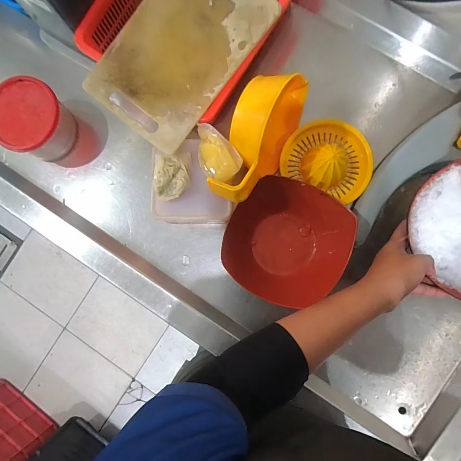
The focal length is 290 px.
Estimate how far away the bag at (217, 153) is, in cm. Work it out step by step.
Edges: (197, 126), (241, 169)
Physical size ~ 8.3 cm
Size in pixels = sqrt((241 - 197)**2 + (169 - 126)**2) = 62 px
Depth = focal length * physical size / size in pixels = 290 * 8.3 / 62 = 38.8 cm
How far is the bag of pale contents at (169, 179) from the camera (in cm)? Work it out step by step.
Edges: (172, 155), (172, 200)
Physical size ~ 6.2 cm
Size in pixels = 200 - 155 = 45 px
Depth = focal length * physical size / size in pixels = 290 * 6.2 / 45 = 40.0 cm
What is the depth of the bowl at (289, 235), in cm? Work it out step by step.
Edges: (231, 215), (343, 271)
Physical size ~ 18.7 cm
Size in pixels = sqrt((343 - 231)**2 + (271 - 215)**2) = 125 px
Depth = focal length * physical size / size in pixels = 290 * 18.7 / 125 = 43.4 cm
